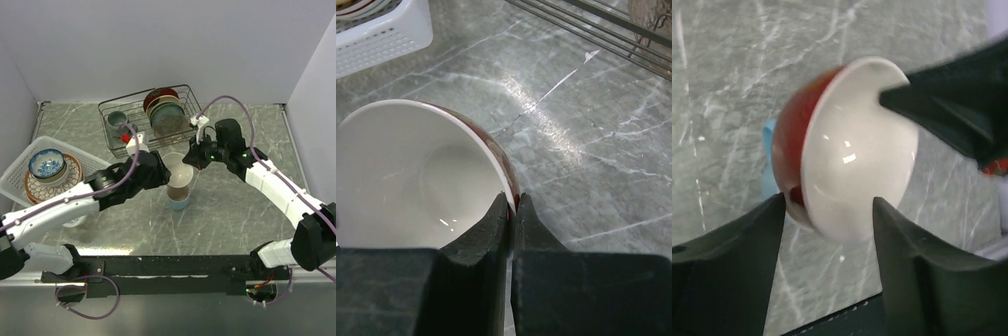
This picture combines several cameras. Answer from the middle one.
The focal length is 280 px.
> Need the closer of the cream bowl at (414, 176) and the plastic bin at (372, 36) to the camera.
cream bowl
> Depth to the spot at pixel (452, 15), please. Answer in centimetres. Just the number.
40.4
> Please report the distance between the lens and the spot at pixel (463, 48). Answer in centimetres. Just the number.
39.0
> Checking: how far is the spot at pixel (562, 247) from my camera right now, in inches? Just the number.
3.0
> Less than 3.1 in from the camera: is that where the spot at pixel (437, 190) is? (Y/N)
N
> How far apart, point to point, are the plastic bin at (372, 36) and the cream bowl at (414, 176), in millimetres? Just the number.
231
